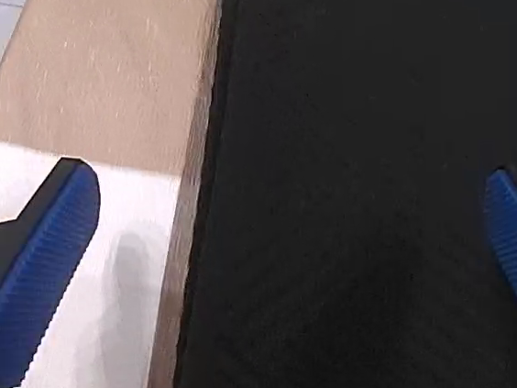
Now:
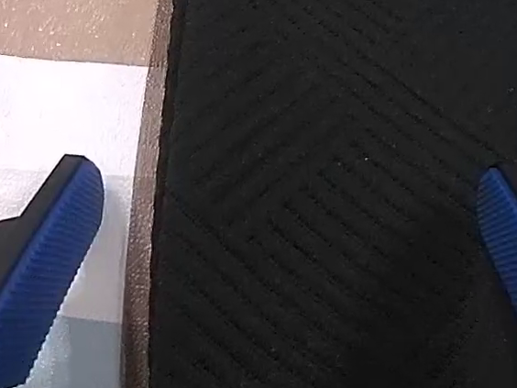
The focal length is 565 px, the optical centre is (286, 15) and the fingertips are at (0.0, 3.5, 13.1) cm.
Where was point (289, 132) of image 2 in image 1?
[317, 238]
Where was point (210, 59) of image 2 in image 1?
[245, 157]
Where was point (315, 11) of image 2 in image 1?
[350, 118]
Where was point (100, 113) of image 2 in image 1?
[133, 205]
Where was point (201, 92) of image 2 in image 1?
[236, 191]
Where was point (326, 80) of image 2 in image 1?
[356, 186]
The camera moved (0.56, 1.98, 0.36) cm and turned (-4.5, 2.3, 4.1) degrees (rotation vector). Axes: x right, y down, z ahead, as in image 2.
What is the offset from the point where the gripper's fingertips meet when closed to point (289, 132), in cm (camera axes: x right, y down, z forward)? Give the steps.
In image 1: (317, 238)
Lens distortion: too large to triangulate
Depth by eye ~ 13.9 cm
Right of the camera = (x - centre x) * depth / focal length = (289 - 286) * 13.9 / 565 = 0.1 cm
Down from the camera = (y - centre y) * depth / focal length = (132 - 15) * 13.9 / 565 = 2.9 cm
Offset = (right, down, depth) - fingertips = (0.1, 2.9, 13.9) - (0.0, 3.5, 13.1) = (0.1, -0.6, 0.8) cm
If I closed now, would that point be between the fingertips? maybe
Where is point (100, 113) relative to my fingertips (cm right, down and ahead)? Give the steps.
In image 1: (133, 205)
Lens distortion: too large to triangulate
Depth by eye ~ 15.2 cm
Right of the camera ~ -5.3 cm
Down from the camera ~ 2.8 cm
Offset = (right, down, depth) - fingertips = (-5.3, 2.8, 15.2) - (0.0, 3.5, 13.1) = (-5.3, -0.7, 2.1) cm
If I closed now, would that point be between the fingertips? no
